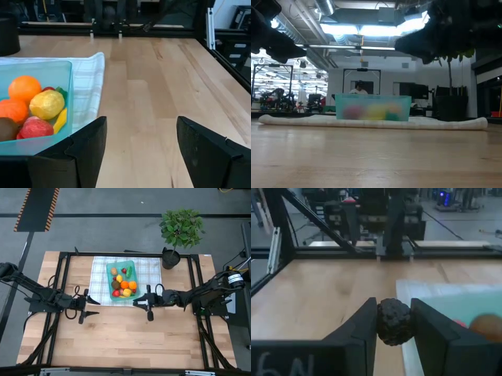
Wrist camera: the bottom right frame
Please verify whether the lens is less than 16 centimeters from the spot at pixel x=379, y=298. Reply YES or NO.

NO

Camera-to-small dark lumpy ball located at x=393, y=321 range, in centimeters? Answer in a sentence.

The small dark lumpy ball located at x=393, y=321 sits about 9.2 centimeters away.

Does the spot at pixel x=314, y=295 lie beyond 80 centimeters of the camera? Reply YES or NO.

NO

what depth is the spot at pixel x=436, y=242 at
(Unit: centimeters) Tell me briefly.

66.6 centimeters or so.

For this image, is the camera closer to the spot at pixel x=290, y=210 or not, when compared with the spot at pixel x=381, y=348? Reply YES or NO.

NO

